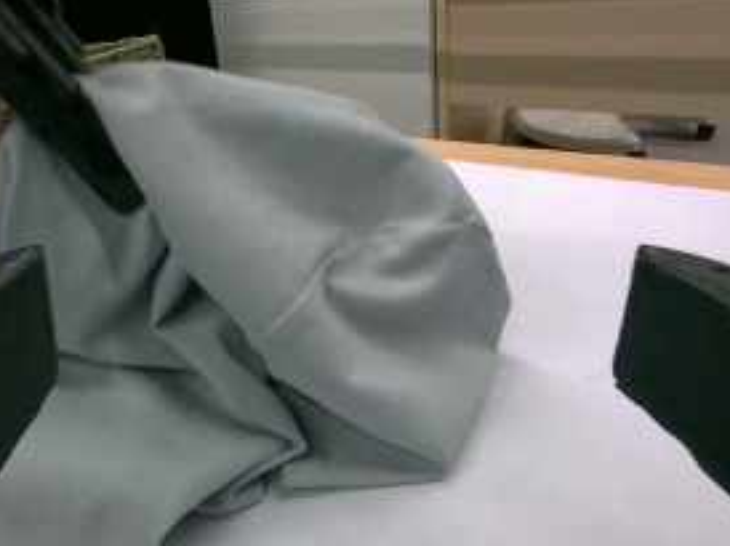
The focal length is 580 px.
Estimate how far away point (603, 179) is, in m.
0.422
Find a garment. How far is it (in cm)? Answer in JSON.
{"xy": [283, 304], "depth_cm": 20.4}
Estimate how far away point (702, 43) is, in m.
1.217
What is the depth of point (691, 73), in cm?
125.3
